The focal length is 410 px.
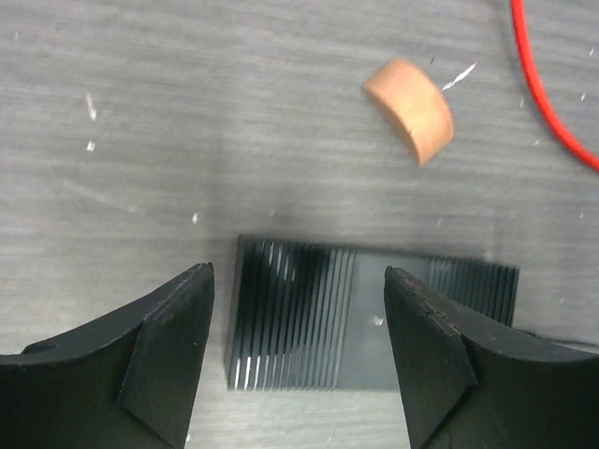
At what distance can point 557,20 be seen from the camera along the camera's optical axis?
23.0 cm

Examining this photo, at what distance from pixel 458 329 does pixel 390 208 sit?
0.132 m

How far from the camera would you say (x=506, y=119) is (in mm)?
226

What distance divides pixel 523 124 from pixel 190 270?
20.2cm

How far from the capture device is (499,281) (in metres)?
0.199

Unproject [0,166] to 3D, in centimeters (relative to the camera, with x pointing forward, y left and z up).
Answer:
(17.4, 12.9, 2.5)

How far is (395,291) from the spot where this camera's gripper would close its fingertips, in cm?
3.7

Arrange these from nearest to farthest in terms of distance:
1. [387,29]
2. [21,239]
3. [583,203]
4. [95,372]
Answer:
[95,372], [21,239], [387,29], [583,203]

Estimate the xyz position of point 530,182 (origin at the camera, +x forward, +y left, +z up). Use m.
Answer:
(0.231, -0.133, 0.024)

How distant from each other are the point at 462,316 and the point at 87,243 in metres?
0.161

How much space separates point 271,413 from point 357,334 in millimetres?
64

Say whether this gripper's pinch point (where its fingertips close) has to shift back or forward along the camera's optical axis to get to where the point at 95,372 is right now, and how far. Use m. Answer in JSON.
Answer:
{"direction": "back", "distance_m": 0.083}

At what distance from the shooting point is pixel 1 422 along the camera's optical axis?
5.0 centimetres

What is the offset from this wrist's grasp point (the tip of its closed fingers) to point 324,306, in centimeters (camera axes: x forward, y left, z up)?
(3.2, -1.2, -1.8)

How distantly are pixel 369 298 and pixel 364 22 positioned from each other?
13.9cm

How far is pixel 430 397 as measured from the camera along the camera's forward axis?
0.096 meters

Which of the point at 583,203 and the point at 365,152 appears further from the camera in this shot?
the point at 583,203

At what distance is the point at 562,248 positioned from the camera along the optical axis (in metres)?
0.237

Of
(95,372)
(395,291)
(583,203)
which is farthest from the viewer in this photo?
(583,203)

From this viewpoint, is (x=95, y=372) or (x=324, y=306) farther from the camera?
(x=324, y=306)

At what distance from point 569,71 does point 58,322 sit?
30.3 centimetres

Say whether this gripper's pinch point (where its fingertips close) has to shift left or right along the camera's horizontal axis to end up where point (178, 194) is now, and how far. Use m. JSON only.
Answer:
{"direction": "left", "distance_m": 0.056}

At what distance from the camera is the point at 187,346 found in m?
0.116

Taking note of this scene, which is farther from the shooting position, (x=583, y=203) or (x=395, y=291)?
(x=583, y=203)

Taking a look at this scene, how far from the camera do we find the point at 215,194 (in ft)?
0.636

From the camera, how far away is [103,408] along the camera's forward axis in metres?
0.069

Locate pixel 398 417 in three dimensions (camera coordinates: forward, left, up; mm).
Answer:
(219, -54, -106)
